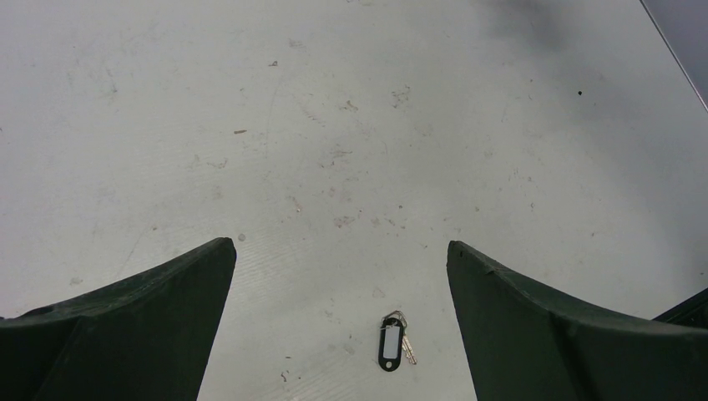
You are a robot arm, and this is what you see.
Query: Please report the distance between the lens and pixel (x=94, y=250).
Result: 0.307 m
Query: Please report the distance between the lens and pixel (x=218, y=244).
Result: 0.135 m
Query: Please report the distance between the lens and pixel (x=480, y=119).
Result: 0.454 m
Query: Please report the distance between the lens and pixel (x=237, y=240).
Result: 0.339 m
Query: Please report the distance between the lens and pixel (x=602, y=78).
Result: 0.535 m
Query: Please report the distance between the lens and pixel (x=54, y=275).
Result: 0.294 m
